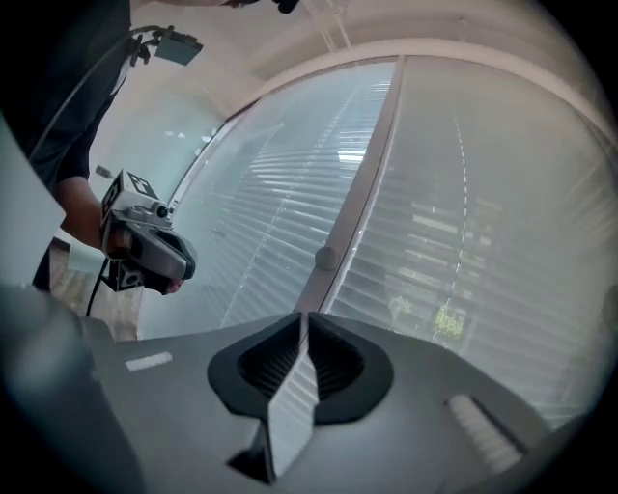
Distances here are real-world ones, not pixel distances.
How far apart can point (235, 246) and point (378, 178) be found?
32.8 cm

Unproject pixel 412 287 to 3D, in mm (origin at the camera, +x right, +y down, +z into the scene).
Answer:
(122, 51, 143)

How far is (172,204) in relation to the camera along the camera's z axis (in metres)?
1.212

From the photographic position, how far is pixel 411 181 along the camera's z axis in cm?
18.1

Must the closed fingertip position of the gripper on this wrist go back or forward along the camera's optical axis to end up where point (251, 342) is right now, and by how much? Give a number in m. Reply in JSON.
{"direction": "back", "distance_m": 0.039}

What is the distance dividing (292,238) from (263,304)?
0.417 feet

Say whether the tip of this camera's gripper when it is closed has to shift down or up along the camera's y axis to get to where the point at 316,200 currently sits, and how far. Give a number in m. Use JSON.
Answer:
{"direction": "up", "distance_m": 0.131}

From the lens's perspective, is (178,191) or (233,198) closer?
(233,198)

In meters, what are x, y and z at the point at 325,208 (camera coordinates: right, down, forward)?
(0.033, -0.058, 0.244)

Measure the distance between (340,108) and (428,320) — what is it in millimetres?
541

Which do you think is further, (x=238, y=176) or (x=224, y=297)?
(x=238, y=176)

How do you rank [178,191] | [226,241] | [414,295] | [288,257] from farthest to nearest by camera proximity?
[178,191] > [226,241] > [288,257] > [414,295]

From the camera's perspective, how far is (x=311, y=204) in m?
0.264

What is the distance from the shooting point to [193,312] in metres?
0.328

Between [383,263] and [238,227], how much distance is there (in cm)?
33.4

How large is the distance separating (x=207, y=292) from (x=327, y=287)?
332 mm

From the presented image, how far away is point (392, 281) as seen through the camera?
0.155 metres

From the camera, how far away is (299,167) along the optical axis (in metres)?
0.320

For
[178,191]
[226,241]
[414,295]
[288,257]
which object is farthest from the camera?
[178,191]

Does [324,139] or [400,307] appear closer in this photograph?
[400,307]

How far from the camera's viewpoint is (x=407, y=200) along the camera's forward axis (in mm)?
176

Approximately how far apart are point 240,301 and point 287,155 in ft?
1.239

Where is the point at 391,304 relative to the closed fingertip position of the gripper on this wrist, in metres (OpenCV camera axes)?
(0.104, 0.018, 0.040)

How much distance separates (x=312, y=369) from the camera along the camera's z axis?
5.67 inches

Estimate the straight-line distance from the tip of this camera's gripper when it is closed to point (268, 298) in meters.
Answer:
0.149

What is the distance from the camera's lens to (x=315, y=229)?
24.0 cm

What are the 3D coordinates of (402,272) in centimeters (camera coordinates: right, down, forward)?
(11.3, 3.5, 15.3)
